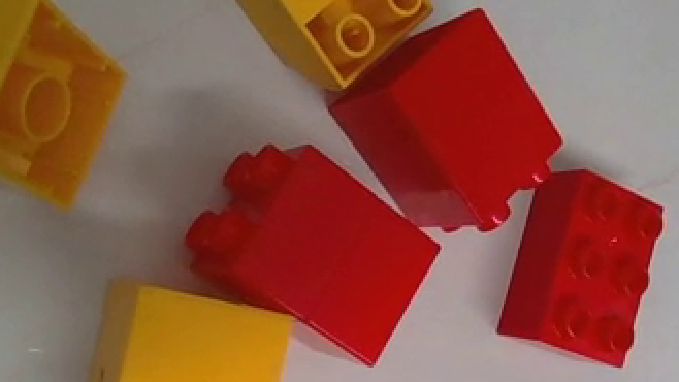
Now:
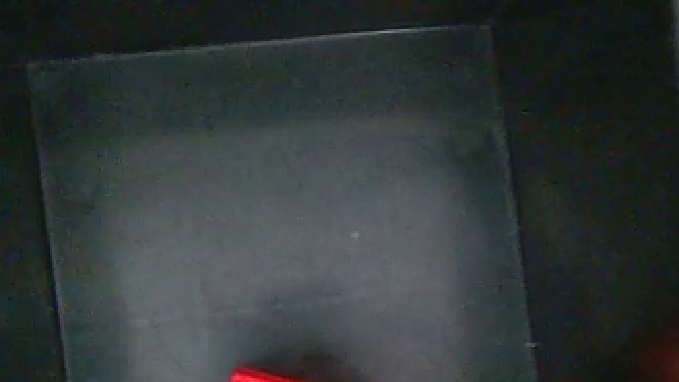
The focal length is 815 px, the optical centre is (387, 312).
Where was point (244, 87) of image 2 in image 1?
out of view
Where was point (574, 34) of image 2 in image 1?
out of view
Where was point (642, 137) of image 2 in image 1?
out of view
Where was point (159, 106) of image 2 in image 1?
out of view
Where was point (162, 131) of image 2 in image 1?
out of view
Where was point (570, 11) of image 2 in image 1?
out of view
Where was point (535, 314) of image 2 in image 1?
out of view
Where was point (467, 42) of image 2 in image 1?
out of view
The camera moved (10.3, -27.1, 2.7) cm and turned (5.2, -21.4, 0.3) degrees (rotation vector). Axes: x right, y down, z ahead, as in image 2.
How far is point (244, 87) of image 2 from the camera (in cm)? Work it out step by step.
In image 1: out of view, so can't triangulate
Depth ≈ 17.0 cm
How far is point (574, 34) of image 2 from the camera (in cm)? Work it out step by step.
In image 1: out of view, so can't triangulate
Depth ≈ 13.4 cm
